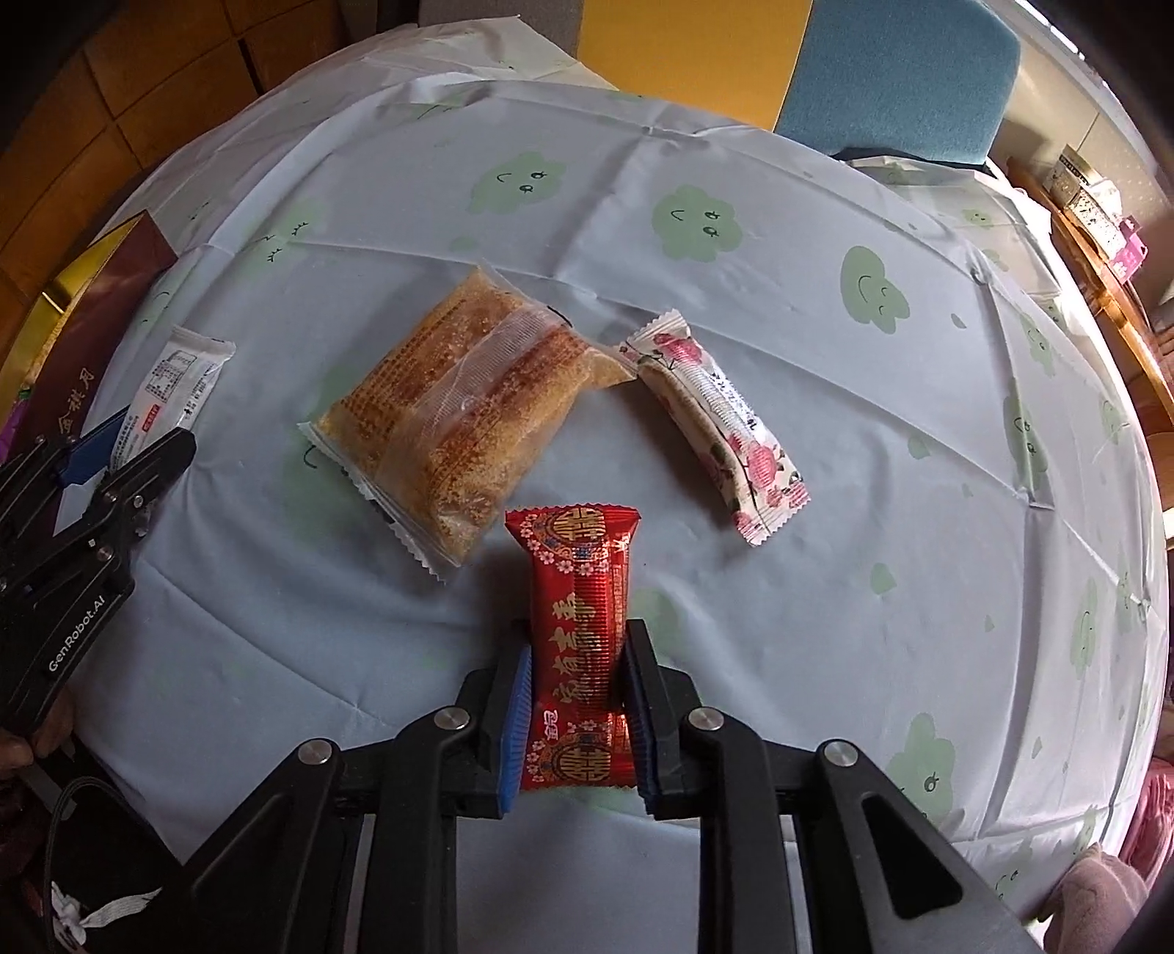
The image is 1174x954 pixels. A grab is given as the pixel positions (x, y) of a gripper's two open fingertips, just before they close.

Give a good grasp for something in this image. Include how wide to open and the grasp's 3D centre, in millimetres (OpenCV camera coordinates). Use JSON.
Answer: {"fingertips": [[391, 344], [561, 492]], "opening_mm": 84, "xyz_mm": [-36, -33, 139]}

